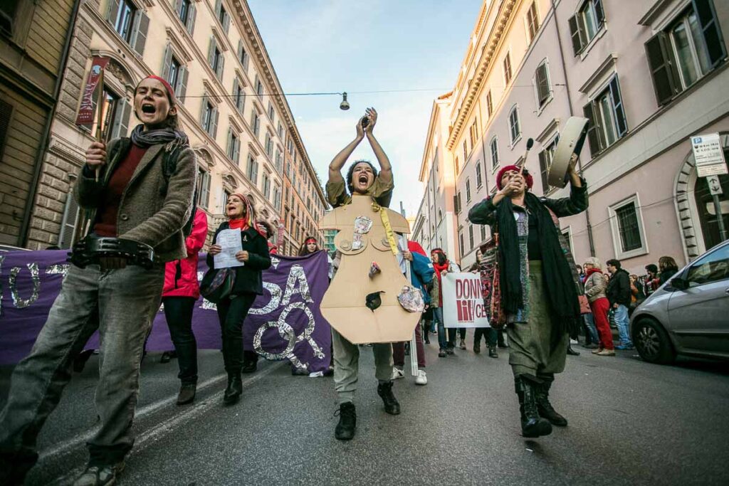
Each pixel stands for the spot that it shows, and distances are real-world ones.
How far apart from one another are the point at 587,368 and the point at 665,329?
1.36 meters

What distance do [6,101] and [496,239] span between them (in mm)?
12457

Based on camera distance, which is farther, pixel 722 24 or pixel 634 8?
pixel 634 8

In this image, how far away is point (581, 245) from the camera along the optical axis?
12727 mm

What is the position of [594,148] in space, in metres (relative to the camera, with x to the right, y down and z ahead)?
(8.01, -3.29, 12.19)

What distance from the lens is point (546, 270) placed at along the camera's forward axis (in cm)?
241

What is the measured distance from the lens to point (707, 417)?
8.76 feet

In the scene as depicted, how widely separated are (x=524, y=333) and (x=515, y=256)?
1.68 ft

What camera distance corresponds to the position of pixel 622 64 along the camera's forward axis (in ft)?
35.5

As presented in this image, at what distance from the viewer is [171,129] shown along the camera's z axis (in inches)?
79.8

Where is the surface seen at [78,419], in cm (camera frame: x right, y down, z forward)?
(-203, 125, 249)

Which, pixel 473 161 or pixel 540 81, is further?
pixel 473 161

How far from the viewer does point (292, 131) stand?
36.8 metres

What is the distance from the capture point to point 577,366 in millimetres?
5062

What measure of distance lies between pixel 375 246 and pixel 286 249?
32360 mm

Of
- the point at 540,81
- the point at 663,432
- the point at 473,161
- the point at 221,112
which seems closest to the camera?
the point at 663,432

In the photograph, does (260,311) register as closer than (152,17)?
Yes

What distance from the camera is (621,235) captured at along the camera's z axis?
1088 centimetres

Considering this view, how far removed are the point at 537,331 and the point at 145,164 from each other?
2.55 meters

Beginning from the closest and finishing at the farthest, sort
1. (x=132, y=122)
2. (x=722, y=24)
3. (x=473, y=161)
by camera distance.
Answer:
(x=722, y=24)
(x=132, y=122)
(x=473, y=161)

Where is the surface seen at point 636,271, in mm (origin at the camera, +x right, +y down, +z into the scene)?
(7788, 817, 10055)

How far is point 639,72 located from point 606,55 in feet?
5.81

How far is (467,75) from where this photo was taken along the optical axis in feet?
89.7
